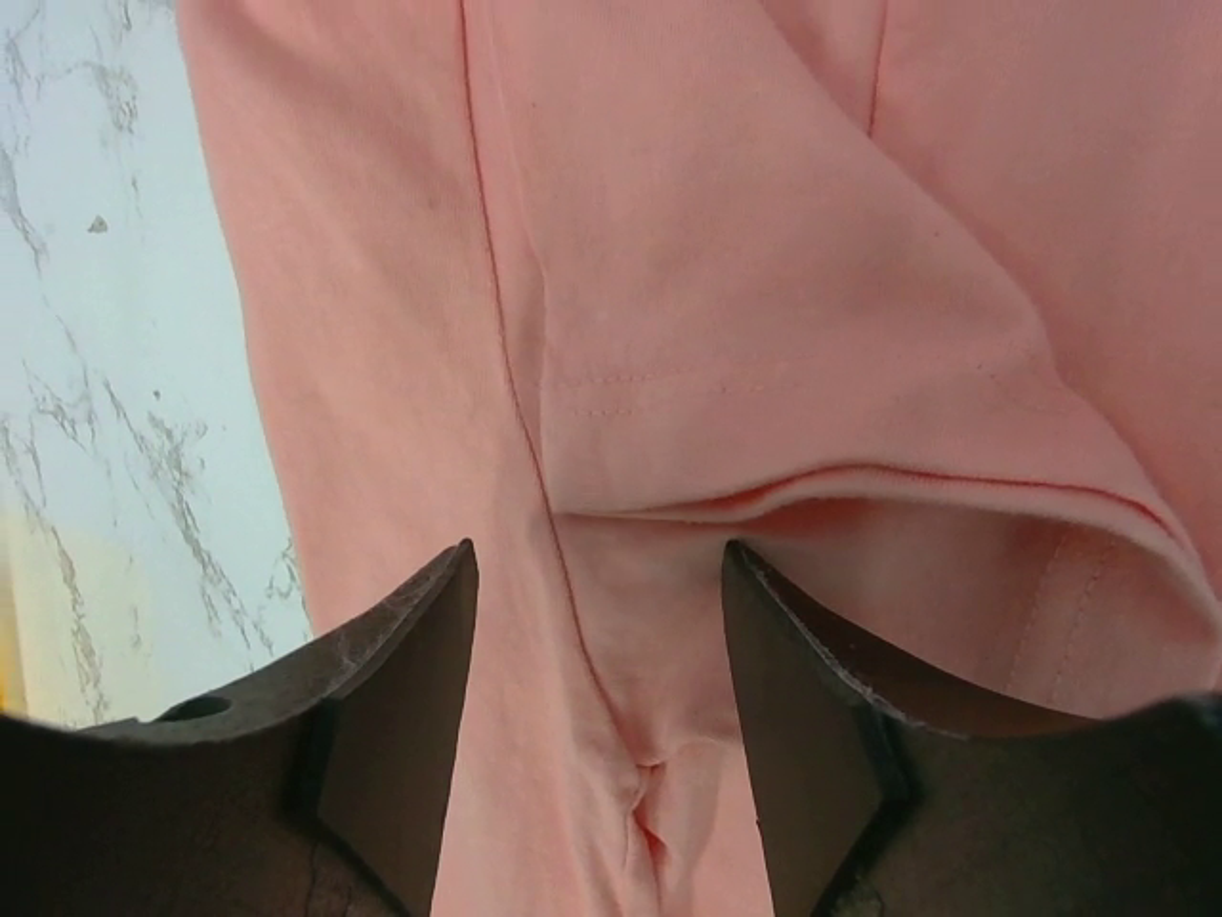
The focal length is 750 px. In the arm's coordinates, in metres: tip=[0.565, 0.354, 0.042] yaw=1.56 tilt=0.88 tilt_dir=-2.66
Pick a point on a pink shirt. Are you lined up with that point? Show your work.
Pink shirt: at (842, 285)
Spot straight below the gripper: (616, 556)
Gap right in the image ≈ 0.044 m
Gap up in the image ≈ 0.052 m
Image right, in the arm's axes = (cos(yaw), sin(yaw)) = (cos(1.56), sin(1.56)) = (0.011, 1.000)
Image up, in the arm's axes = (-sin(yaw), cos(yaw)) = (-1.000, 0.011)
Move = gap right · image right + gap up · image up = 0.044 · (0.011, 1.000) + 0.052 · (-1.000, 0.011) = (-0.052, 0.045) m
New position = tip + move = (0.565, 0.354) + (-0.052, 0.045) = (0.513, 0.399) m
Length of the move = √((-0.052)² + 0.045²) = 0.069 m
Lined up (within 0.02 m)? 0.069 ≥ 0.02, so no
